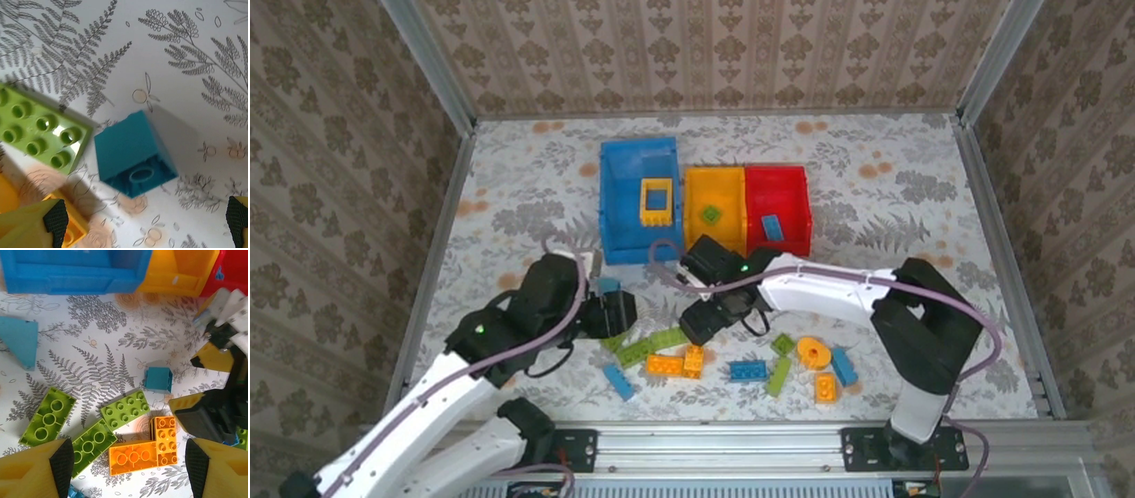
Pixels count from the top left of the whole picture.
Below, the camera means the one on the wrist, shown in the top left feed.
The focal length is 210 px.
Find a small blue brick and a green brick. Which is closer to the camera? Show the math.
Small blue brick: at (132, 157), depth ~ 9.6 cm
Green brick: at (30, 125), depth ~ 12.2 cm
Comparison: 9.6 < 12.2
Closer: small blue brick
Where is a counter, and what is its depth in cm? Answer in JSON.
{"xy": [228, 64], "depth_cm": 11.4}
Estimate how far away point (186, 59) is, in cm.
11.6
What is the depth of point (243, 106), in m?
0.116
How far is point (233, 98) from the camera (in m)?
0.116
